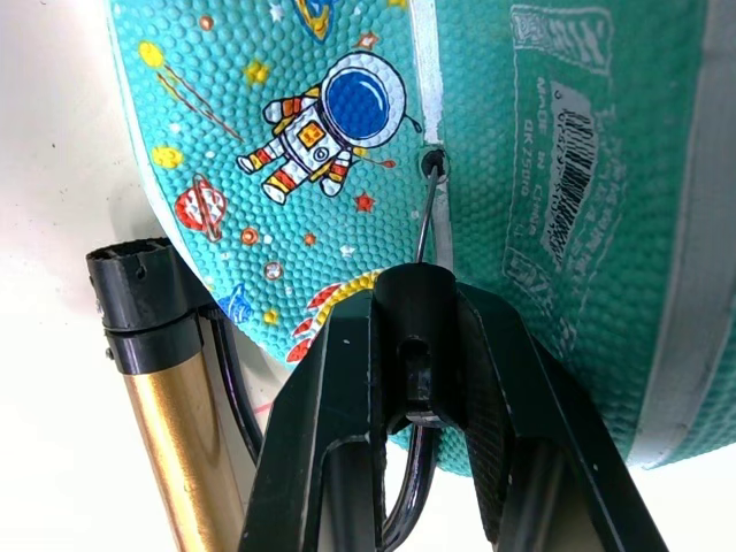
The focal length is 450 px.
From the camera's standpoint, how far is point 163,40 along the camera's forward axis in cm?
8.4

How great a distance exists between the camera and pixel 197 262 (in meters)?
0.106

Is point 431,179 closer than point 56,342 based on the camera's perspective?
Yes

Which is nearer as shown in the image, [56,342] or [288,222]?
[288,222]

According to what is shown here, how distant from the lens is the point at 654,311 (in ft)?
0.201

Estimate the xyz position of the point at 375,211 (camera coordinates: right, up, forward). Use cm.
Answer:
(0.2, 1.5, 11.2)

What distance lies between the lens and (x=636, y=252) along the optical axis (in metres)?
0.063

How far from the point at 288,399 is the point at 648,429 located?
0.055 metres

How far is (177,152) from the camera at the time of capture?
0.317 ft

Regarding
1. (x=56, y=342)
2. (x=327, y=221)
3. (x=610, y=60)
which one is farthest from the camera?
(x=56, y=342)

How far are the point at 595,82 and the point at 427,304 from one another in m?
0.045

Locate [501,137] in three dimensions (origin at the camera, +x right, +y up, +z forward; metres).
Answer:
(0.028, 0.028, 0.094)

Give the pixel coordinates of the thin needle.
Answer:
(426, 220)

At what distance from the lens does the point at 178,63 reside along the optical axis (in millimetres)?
87

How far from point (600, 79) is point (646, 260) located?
1.03 inches

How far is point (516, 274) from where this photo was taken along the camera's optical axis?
97mm

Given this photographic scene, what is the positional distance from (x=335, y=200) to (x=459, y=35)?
4.5 cm

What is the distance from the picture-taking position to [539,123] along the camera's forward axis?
0.082m
